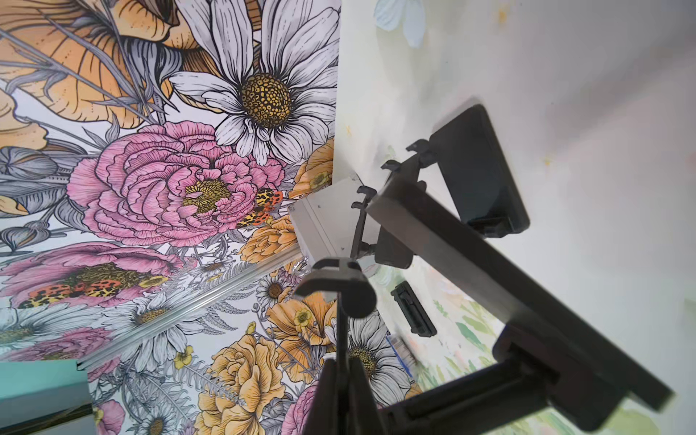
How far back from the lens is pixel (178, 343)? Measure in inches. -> The camera is separated from pixel (178, 343) by 32.9 in.
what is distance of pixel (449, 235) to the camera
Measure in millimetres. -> From the lens, pixel (449, 235) is about 81 mm away.
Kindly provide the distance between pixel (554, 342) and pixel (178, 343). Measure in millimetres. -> Straight-line distance, pixel (554, 342) to pixel (178, 343): 1035 mm.
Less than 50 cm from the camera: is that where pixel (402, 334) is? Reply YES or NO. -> NO
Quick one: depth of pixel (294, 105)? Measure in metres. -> Pixel (294, 105) lies at roughly 0.434 m from the camera.
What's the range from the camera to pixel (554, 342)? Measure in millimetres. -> From the lens, pixel (554, 342) is about 91 mm away.
